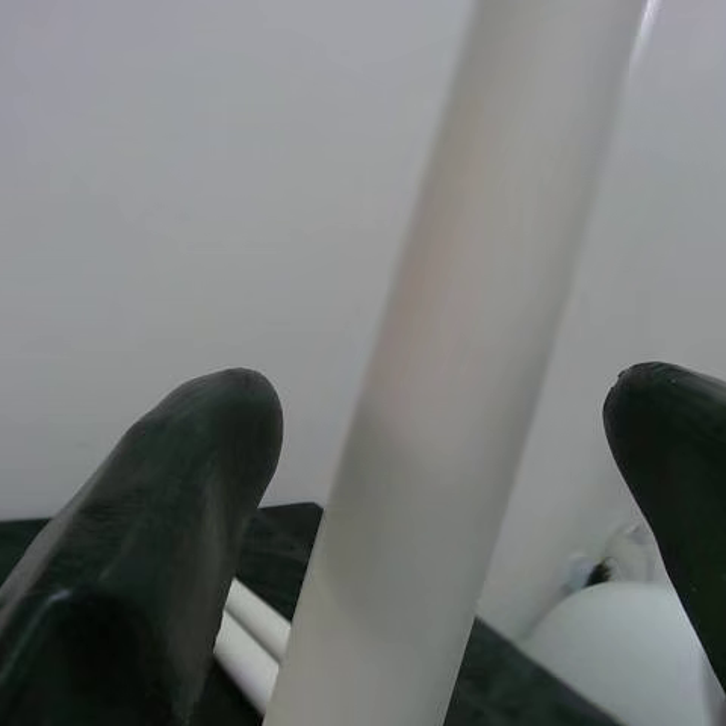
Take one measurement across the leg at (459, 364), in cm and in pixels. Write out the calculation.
Real span ≈ 2.9 cm
Endpoints: (377, 340), (538, 387)
Span in the image = √((538 - 377)² + (387 - 340)²) = 168 px
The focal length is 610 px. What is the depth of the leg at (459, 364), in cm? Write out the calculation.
Distance = focal length × real span / span in the image = 610 × 2.9 / 168 = 10.5 cm
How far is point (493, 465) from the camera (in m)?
0.10
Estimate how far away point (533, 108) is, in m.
0.10
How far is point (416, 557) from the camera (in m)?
0.10
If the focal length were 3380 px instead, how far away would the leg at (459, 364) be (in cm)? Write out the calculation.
Distance = focal length × real span / span in the image = 3380 × 2.9 / 168 = 58.3 cm
